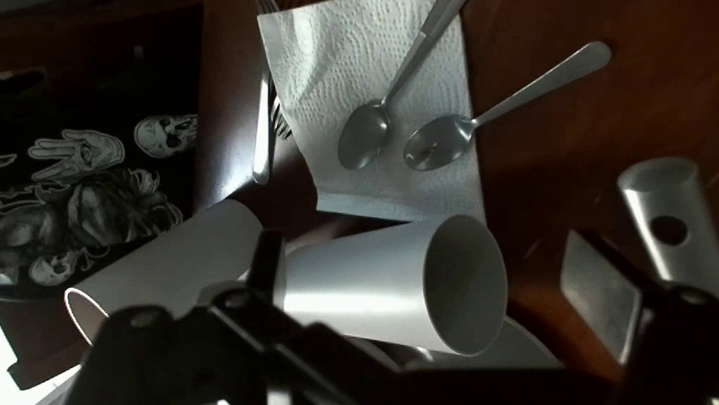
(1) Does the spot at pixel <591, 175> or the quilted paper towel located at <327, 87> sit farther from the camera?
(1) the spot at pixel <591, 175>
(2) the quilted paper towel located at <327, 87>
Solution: (2) the quilted paper towel located at <327, 87>
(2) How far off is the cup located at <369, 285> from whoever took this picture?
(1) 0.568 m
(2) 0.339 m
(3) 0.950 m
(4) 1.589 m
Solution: (2) 0.339 m
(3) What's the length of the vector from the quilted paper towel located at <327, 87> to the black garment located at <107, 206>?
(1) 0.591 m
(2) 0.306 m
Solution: (2) 0.306 m
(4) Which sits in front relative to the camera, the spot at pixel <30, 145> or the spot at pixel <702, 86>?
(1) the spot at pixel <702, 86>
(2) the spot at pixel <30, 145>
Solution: (1) the spot at pixel <702, 86>
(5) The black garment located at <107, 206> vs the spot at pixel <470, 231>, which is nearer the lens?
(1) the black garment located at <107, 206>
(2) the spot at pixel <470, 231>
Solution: (2) the spot at pixel <470, 231>
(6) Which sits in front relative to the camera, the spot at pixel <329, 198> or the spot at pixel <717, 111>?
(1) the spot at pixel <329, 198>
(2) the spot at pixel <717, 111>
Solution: (2) the spot at pixel <717, 111>
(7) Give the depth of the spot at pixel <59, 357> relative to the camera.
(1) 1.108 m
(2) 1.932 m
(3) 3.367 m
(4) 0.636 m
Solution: (4) 0.636 m
